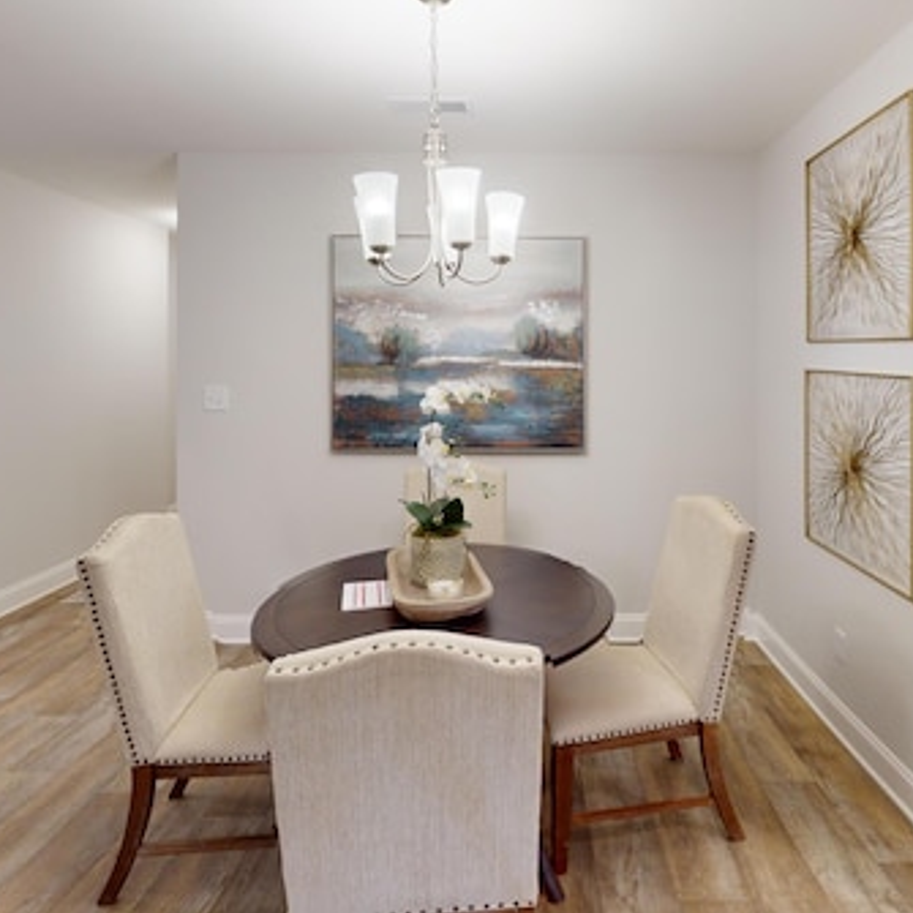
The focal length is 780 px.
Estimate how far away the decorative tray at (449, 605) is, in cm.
210.4
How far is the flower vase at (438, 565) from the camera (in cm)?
219.1
